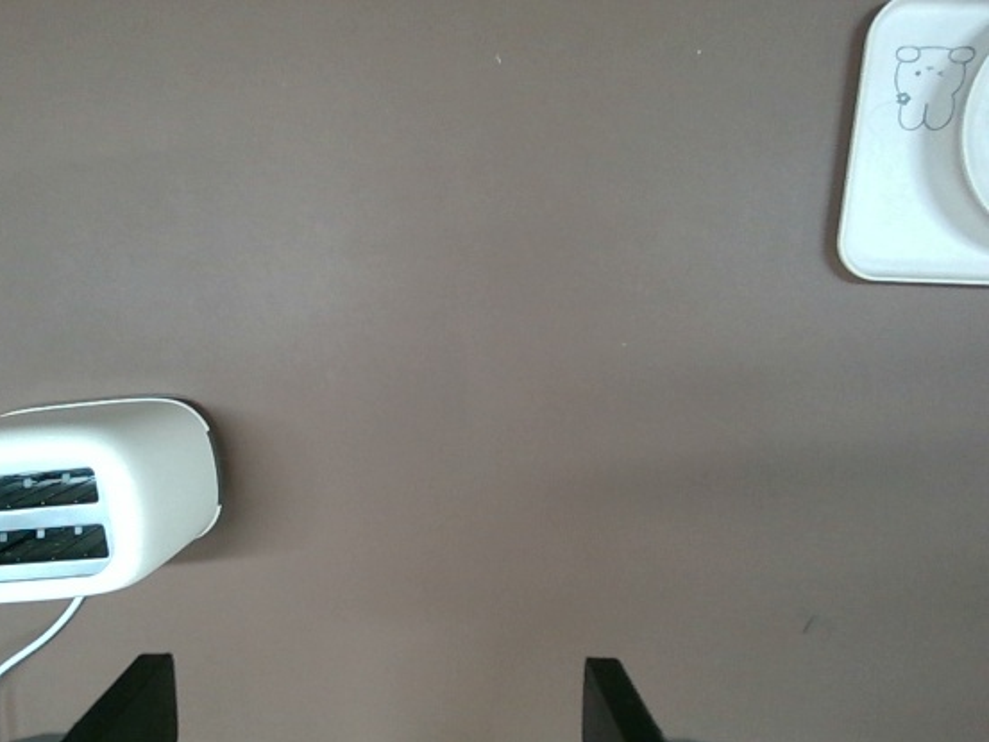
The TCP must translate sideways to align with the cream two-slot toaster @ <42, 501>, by 27.4cm left.
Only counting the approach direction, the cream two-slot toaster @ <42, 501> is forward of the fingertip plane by 34.8cm.
